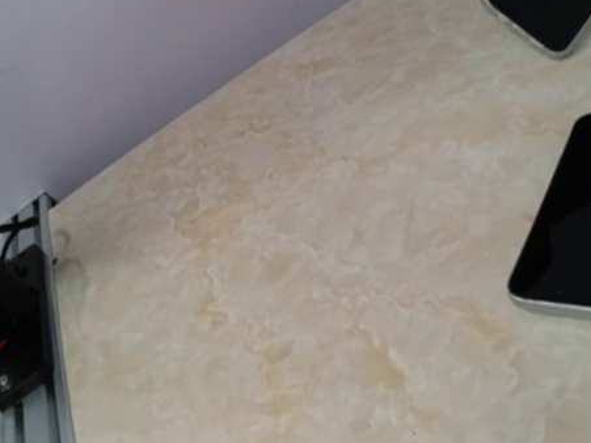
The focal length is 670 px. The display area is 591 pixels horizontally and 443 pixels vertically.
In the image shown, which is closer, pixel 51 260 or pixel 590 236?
pixel 590 236

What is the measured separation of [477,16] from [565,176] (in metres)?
0.246

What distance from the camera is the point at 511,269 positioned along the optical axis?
1.101 ft

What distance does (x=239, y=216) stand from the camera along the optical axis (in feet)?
1.621

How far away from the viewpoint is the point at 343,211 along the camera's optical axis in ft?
1.438

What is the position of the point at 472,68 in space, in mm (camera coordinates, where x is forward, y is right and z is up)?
(491, 134, 115)

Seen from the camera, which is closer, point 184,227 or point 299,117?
point 184,227

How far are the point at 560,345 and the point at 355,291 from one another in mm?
125

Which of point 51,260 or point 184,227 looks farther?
point 51,260

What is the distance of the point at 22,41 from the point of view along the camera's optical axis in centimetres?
64.2

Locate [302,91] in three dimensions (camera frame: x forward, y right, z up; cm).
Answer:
(59.7, 0.6, 11.8)

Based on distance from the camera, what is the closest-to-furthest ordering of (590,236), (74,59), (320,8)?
(590,236) < (74,59) < (320,8)

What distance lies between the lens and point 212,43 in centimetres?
71.6

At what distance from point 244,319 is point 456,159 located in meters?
0.168

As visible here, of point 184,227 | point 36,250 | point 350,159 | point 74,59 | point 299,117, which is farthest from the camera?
point 74,59

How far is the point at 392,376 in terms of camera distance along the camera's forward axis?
323 millimetres

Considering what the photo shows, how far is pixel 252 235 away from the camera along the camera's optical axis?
1.536 ft

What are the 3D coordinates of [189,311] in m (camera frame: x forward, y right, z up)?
(0.440, -0.071, -0.060)

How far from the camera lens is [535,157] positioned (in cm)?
38.6

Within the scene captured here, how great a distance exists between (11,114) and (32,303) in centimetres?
24.9

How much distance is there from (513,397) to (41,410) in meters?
0.316

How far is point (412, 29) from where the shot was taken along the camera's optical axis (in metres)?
0.585

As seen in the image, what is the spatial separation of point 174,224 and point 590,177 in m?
0.319
